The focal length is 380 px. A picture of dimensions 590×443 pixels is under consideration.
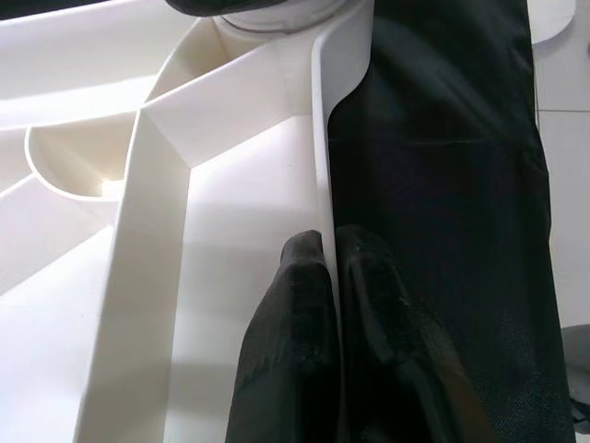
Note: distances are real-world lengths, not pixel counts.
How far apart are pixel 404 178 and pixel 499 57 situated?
0.217 ft

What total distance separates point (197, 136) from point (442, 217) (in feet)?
0.307

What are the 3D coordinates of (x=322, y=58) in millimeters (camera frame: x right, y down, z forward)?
(7, -54, 122)

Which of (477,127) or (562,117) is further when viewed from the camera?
(562,117)

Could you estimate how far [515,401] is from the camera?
0.093m

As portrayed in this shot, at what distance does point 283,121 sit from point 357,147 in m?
0.035

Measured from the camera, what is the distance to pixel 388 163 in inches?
5.05

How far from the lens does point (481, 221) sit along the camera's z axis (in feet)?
0.379

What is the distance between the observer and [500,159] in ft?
0.407

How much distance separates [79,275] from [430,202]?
13.0cm

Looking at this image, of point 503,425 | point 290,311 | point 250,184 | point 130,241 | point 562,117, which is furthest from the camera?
point 562,117

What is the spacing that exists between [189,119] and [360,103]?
64 millimetres

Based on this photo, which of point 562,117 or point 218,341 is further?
point 562,117

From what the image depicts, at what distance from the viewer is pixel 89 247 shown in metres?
0.146

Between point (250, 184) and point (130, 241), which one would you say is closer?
point (130, 241)

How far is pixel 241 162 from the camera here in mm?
147

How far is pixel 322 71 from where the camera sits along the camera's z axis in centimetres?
12.5

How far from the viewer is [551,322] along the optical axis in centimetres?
10.0

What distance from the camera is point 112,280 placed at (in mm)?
102

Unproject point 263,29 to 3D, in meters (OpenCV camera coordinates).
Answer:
(-0.012, -0.064, 0.123)

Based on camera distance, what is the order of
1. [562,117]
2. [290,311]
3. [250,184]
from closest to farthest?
1. [290,311]
2. [250,184]
3. [562,117]

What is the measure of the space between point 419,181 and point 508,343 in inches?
2.15

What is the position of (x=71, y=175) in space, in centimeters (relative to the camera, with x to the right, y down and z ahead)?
(-8.7, -1.8, 14.1)
